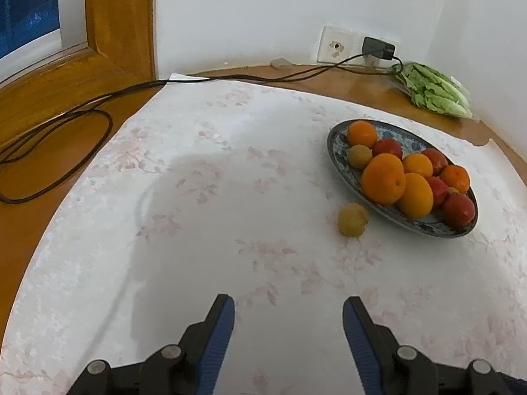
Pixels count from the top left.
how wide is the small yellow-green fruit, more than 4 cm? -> Nope
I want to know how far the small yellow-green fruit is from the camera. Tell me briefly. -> That's 18.3 cm.
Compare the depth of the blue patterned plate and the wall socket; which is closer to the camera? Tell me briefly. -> The blue patterned plate is the nearer one.
